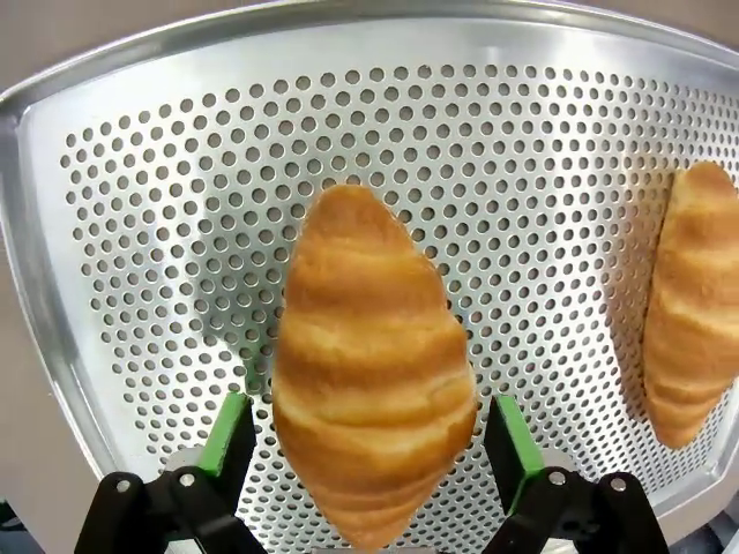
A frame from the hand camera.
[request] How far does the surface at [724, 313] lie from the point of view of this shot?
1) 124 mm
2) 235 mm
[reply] 1
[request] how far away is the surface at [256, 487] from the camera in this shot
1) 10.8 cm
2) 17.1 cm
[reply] 2
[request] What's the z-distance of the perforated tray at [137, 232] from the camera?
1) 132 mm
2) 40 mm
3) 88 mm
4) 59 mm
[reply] 1
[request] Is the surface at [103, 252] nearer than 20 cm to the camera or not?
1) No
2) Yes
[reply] 2
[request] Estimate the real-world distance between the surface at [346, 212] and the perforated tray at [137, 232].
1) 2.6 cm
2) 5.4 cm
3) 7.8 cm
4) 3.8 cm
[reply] 3
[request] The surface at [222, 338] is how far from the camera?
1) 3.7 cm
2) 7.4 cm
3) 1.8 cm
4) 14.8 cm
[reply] 4
